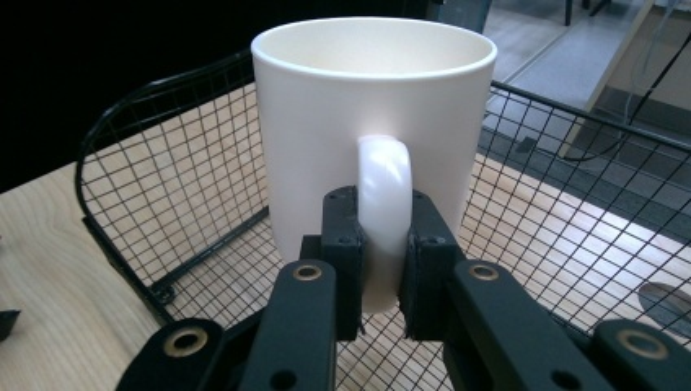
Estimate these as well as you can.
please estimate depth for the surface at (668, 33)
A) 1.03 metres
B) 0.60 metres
A
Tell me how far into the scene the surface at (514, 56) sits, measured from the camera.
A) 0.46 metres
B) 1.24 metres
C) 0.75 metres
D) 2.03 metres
D
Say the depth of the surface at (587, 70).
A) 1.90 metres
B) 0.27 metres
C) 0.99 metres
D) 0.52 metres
A
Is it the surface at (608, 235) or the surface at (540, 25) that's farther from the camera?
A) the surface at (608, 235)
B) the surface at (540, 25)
B
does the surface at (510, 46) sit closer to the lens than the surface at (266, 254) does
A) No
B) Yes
A
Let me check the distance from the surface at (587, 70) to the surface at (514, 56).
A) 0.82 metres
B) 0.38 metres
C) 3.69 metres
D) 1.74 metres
B
